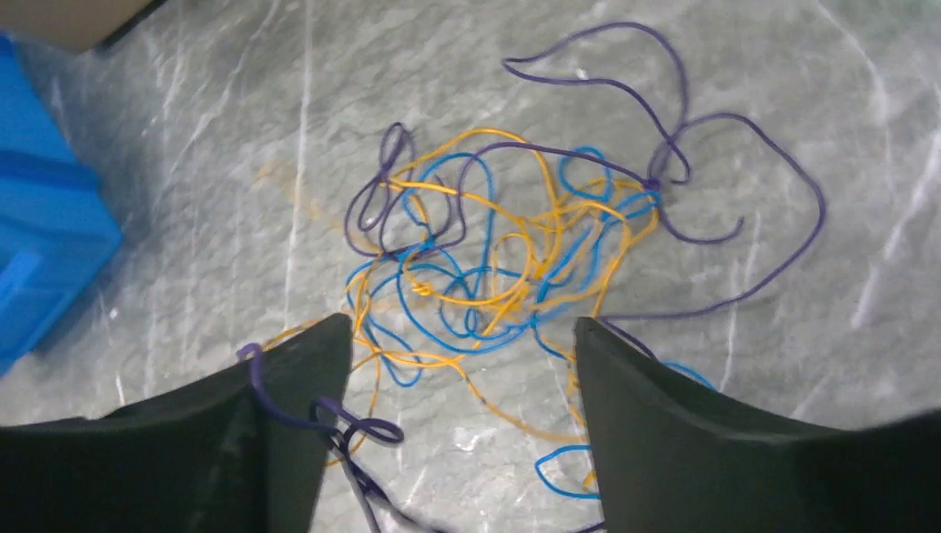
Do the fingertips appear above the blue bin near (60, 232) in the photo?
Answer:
no
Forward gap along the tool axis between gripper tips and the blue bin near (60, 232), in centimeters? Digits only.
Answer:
10.2
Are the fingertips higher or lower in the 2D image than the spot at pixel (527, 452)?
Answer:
higher
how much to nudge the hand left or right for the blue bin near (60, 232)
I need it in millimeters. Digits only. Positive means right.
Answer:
-229
